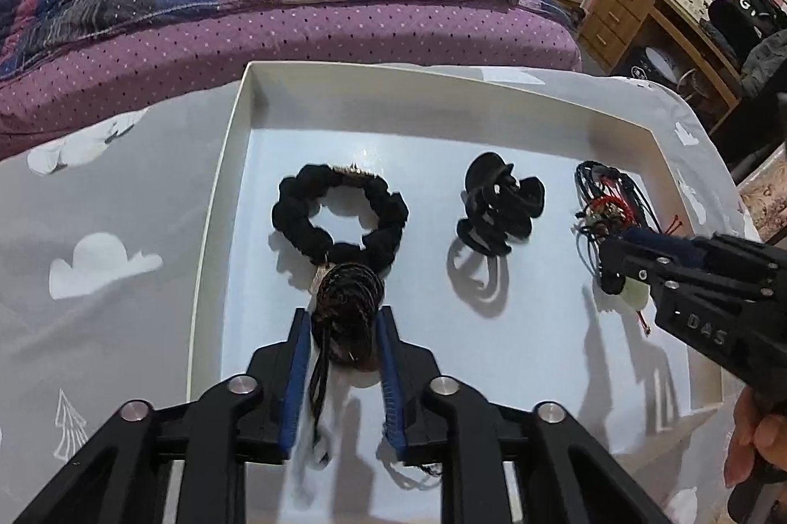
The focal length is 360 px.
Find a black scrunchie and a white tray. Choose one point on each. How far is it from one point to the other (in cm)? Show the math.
Black scrunchie: pixel (314, 180), depth ≈ 17.5 cm
White tray: pixel (522, 326), depth ≈ 16.7 cm
Gap across the image ≈ 13.2 cm
Depth gap = 17.5 - 16.7 = 0.8 cm
Total distance = √(gap across the image² + depth gap²) = √(13.2² + 0.8²) = 13.2 cm
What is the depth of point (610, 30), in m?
1.461
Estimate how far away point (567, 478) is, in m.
0.043
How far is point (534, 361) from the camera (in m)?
0.159
